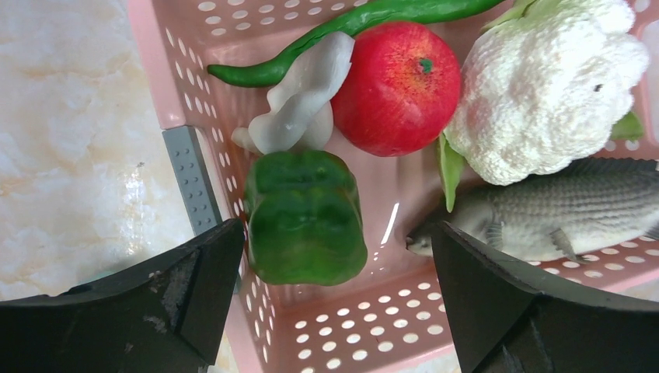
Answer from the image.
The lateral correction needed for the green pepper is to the left.
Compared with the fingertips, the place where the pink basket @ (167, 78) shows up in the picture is higher.
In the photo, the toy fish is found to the right of the gripper.
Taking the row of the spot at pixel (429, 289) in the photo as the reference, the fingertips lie above it.
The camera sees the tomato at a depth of 6.6 inches.
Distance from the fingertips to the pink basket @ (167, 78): 3.8 inches.
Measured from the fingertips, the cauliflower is 5.0 inches away.
